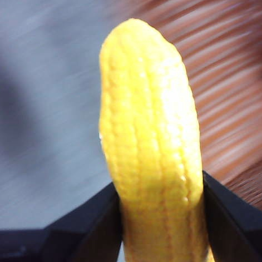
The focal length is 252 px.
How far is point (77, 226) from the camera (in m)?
0.08
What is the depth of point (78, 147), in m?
0.34
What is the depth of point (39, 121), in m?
0.33
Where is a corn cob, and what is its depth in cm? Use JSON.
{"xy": [149, 146], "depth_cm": 9.3}
